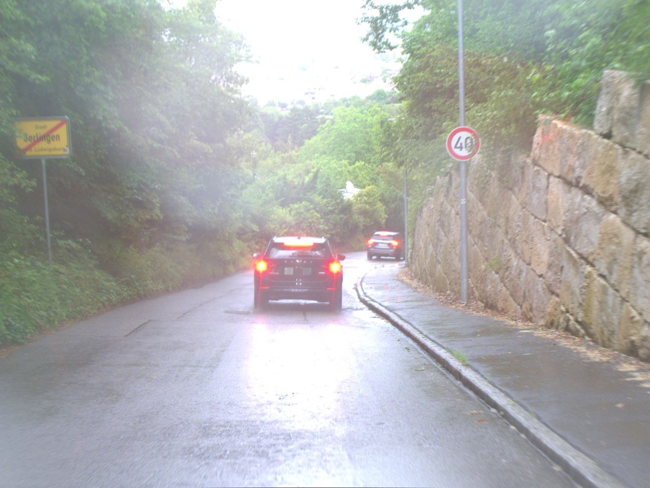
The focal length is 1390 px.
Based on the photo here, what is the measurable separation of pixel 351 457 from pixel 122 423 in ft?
7.46

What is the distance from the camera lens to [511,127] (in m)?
22.2

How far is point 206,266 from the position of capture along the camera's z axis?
42056 millimetres

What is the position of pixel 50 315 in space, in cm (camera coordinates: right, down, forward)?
(-375, 97, 1894)

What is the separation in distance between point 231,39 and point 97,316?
738 inches

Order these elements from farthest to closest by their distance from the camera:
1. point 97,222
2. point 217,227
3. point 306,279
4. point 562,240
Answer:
1. point 217,227
2. point 97,222
3. point 306,279
4. point 562,240

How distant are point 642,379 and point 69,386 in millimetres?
5183

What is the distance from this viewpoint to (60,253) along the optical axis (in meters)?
24.8

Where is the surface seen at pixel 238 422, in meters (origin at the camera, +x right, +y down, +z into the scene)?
(-0.66, 1.34, 10.54)

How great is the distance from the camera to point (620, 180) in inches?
585

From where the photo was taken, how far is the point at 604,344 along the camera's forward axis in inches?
586

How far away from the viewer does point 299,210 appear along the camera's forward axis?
77.0 metres

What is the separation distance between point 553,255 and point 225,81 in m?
27.7

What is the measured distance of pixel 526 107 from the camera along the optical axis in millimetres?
20993

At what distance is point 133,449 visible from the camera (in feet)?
31.1

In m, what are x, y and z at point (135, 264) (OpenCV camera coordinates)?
(-4.13, 0.44, 30.22)

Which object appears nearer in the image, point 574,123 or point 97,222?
point 574,123

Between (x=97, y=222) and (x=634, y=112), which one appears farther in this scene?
(x=97, y=222)

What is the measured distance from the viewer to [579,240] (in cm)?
1696

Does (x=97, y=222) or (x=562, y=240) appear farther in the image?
(x=97, y=222)

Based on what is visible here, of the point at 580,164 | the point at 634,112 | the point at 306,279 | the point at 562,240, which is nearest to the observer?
the point at 634,112

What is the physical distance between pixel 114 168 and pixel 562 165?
12.1 meters

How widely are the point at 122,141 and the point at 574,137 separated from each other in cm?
1247
